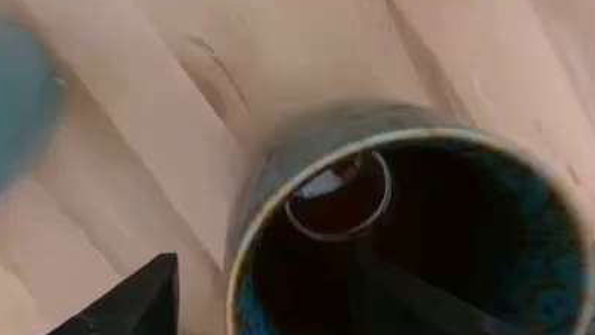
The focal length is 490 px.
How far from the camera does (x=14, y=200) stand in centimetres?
21.9

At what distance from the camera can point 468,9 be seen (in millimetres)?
227

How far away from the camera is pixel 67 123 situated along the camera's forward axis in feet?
0.701

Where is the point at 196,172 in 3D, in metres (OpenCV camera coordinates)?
(-0.048, 0.002, 0.229)

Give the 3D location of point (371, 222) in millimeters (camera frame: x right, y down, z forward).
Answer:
(34, 26, 242)

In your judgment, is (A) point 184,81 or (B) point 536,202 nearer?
(B) point 536,202

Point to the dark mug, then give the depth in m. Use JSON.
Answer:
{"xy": [469, 228], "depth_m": 0.192}

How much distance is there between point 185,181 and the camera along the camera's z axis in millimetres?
230

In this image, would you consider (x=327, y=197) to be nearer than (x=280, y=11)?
No

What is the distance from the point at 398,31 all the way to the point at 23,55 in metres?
0.155

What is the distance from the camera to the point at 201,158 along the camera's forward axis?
0.228 m

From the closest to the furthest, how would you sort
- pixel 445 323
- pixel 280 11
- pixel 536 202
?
pixel 445 323
pixel 536 202
pixel 280 11

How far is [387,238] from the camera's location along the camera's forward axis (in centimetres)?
23.5

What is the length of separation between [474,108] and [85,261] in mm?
200

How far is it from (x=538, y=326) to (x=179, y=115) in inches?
6.17

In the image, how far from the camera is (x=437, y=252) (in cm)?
20.8

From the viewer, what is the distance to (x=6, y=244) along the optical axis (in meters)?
0.225

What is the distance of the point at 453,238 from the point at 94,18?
17.3 cm
